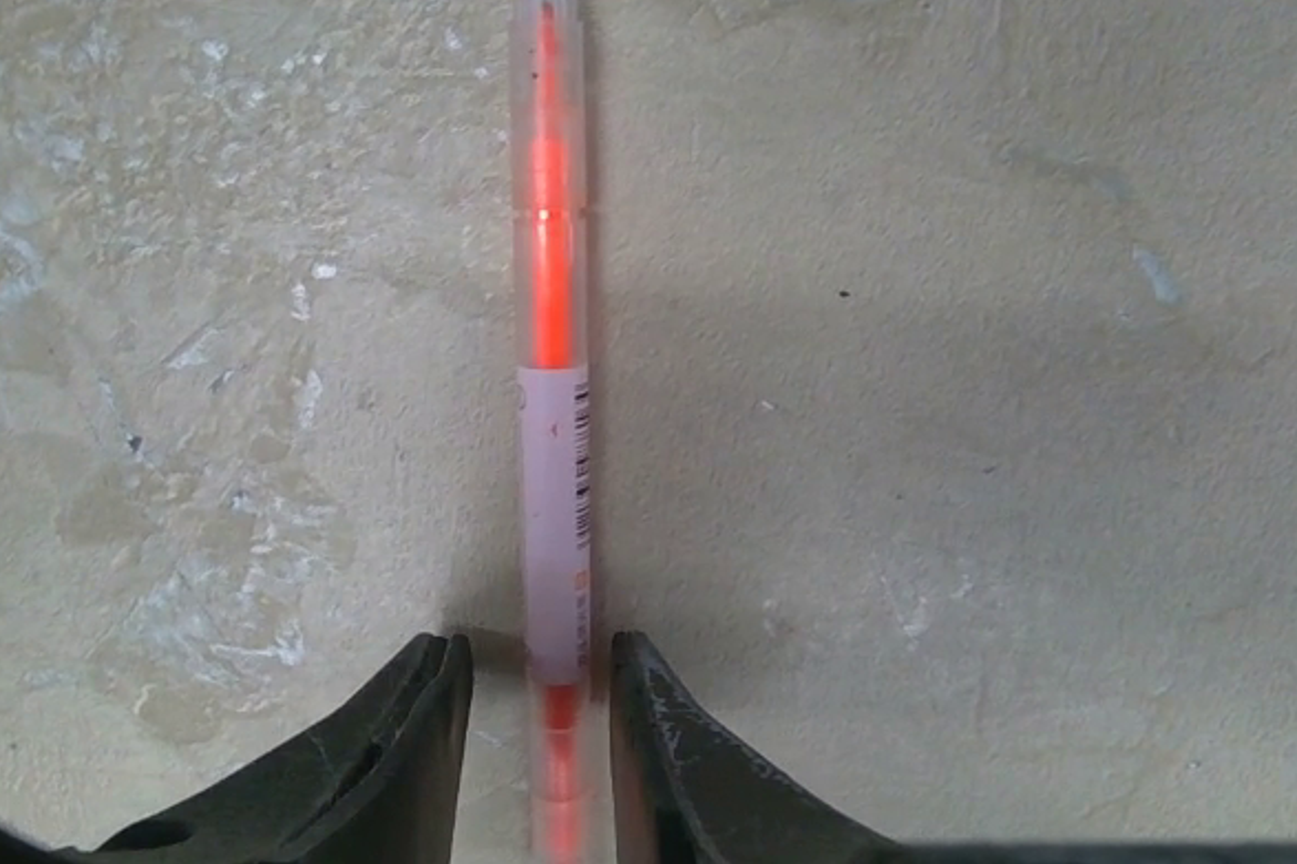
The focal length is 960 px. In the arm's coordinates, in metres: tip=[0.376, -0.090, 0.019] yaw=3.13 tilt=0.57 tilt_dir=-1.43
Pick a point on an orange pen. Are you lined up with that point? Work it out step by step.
Orange pen: at (549, 43)
Spot straight below the gripper: (538, 647)
Error right in the image ≈ 0.002 m
Error up in the image ≈ 0.086 m
Image right, in the arm's axes = (cos(yaw), sin(yaw)) = (cos(3.13), sin(3.13)) = (-1.000, 0.012)
Image up, in the arm's axes = (-sin(yaw), cos(yaw)) = (-0.012, -1.000)
Move = error right · image right + error up · image up = 0.002 · (-1.000, 0.012) + 0.086 · (-0.012, -1.000) = (-0.003, -0.086) m
Target = tip + move = (0.376, -0.090) + (-0.003, -0.086) = (0.373, -0.176) m
Distance to move = √((-0.003)² + (-0.086)²) = 0.086 m
Lined up (within 0.02 m)? 0.086 ≥ 0.02, so no
